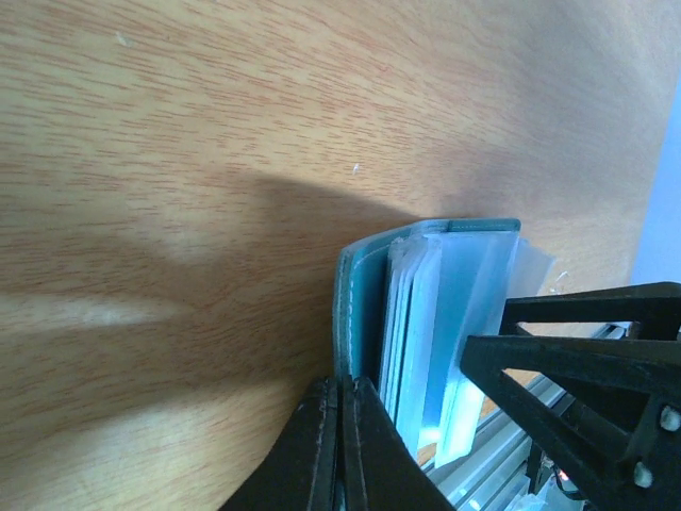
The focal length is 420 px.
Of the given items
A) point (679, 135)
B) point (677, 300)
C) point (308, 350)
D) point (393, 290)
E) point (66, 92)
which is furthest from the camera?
point (679, 135)

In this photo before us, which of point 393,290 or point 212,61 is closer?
point 212,61

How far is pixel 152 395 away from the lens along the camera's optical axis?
0.10 metres

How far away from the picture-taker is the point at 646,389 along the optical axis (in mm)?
117

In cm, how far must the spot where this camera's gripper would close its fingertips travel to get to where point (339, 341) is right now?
1.6

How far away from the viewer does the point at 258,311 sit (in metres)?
0.11

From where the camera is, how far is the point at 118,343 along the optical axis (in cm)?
8.8

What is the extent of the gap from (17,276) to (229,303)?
0.149ft

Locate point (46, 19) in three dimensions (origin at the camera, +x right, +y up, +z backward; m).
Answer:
(-0.049, 0.039, -0.069)

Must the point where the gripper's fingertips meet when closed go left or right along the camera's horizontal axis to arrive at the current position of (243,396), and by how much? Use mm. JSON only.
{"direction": "left", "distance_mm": 27}

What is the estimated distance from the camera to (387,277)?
0.12 meters

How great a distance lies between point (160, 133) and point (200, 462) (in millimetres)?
84

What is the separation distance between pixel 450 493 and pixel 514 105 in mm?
225

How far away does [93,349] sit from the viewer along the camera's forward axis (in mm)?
85

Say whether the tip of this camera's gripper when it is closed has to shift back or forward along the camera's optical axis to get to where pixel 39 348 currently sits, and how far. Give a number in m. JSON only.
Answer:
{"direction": "back", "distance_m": 0.017}

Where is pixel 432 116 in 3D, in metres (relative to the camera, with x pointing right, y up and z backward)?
(0.036, 0.051, -0.156)

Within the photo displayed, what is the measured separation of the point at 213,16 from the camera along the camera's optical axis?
89 mm

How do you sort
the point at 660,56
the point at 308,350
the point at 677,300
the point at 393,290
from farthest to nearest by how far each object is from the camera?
1. the point at 660,56
2. the point at 677,300
3. the point at 308,350
4. the point at 393,290

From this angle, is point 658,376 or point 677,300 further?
point 677,300

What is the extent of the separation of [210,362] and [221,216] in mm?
38

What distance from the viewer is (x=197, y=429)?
0.11m

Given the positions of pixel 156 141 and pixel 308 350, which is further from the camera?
pixel 308 350

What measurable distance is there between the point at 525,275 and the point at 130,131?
178 mm

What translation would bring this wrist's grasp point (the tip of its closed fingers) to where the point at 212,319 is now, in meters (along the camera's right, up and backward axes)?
(-0.032, 0.017, -0.009)

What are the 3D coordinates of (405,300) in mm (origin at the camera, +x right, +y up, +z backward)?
(18, -13, -112)

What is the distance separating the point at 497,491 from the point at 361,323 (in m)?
0.28

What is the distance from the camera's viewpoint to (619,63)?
329 mm
